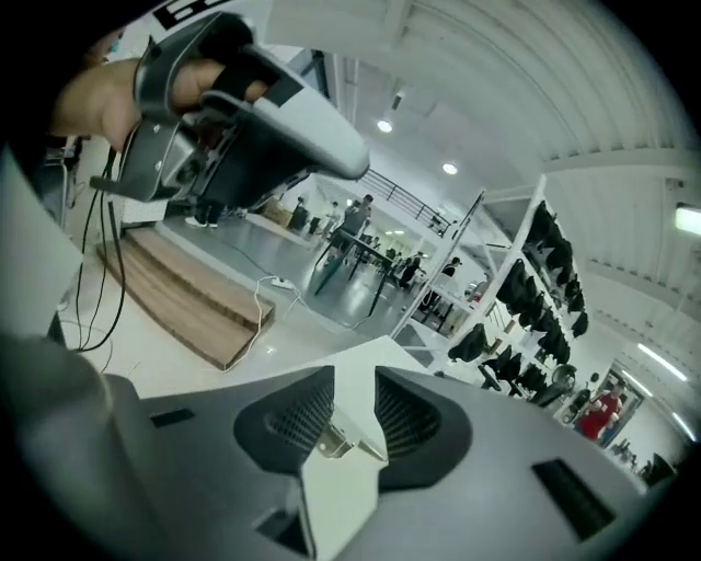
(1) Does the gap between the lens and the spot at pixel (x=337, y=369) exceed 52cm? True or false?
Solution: False.
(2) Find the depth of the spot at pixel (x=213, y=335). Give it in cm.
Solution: 92.2cm.
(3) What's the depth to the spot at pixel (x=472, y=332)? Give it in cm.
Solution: 77.3cm.
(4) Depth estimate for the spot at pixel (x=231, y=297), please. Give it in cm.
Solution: 116.6cm.
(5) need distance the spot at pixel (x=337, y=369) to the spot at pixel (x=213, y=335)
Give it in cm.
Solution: 110.2cm.
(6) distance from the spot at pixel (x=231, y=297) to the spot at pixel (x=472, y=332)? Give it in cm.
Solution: 169.3cm.
